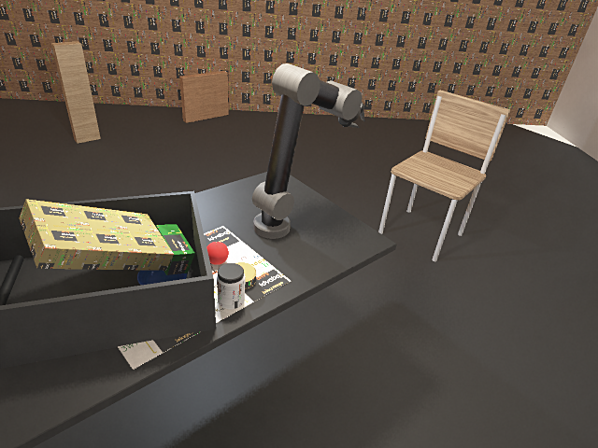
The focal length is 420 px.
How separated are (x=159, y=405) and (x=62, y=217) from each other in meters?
0.968

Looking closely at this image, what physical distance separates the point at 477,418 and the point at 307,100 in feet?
4.668

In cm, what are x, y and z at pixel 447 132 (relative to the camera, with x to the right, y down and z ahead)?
(90.2, -56.1, 256.0)

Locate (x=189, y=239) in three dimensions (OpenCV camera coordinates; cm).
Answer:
(-35.0, 4.9, 134.2)

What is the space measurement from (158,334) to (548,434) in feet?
5.191

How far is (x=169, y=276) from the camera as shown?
1188 millimetres

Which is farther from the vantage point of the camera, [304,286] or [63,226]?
[304,286]

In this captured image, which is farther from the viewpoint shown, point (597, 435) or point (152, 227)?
point (597, 435)

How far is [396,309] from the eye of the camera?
2162 millimetres

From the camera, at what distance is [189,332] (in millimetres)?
1033

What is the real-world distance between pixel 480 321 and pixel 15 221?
202.9 centimetres

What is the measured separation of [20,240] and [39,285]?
15.2 cm

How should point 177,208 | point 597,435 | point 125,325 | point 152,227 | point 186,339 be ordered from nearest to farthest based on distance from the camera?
point 125,325, point 186,339, point 152,227, point 177,208, point 597,435

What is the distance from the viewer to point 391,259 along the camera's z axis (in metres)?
2.504

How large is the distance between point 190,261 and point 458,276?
69.46 inches

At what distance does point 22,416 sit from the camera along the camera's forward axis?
0.835 m

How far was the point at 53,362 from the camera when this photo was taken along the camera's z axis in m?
0.940

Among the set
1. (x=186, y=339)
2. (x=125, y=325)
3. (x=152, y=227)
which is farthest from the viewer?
(x=152, y=227)

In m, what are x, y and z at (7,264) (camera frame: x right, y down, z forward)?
(-0.819, 0.114, 1.182)

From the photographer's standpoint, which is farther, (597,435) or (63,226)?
(597,435)

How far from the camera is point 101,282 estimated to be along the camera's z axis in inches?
45.43

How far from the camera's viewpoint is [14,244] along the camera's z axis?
1.175 meters

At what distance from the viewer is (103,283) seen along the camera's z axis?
115.1 cm
